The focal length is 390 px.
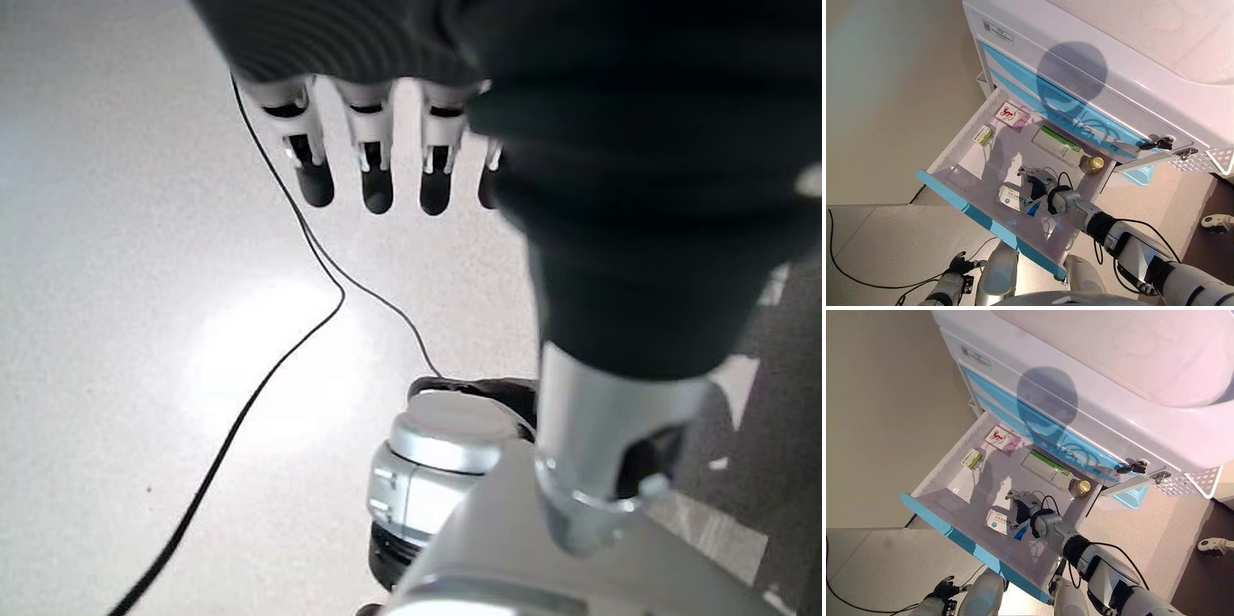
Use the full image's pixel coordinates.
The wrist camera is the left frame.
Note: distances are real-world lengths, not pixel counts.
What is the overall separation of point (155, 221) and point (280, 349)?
347 millimetres

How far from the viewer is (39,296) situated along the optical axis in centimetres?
72.7

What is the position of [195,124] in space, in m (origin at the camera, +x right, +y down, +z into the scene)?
(-0.396, -0.406, 0.751)

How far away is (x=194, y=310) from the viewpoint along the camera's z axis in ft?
2.253

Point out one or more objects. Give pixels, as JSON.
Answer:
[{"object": "black cable", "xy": [238, 427]}]

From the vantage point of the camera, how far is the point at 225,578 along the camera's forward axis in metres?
0.586

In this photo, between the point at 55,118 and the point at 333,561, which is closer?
the point at 333,561

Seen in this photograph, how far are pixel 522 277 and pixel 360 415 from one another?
33.9 cm

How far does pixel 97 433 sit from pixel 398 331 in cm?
53.1

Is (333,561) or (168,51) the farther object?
(168,51)

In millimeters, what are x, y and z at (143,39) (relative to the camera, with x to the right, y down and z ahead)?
(-530, -605, 804)

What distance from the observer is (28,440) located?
0.674 m

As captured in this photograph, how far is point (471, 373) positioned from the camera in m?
0.608

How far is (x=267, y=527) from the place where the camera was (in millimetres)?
595

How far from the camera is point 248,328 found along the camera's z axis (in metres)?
0.669

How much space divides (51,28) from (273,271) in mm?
770

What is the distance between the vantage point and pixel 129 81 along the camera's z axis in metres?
0.790

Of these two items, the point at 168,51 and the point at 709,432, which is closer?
the point at 709,432
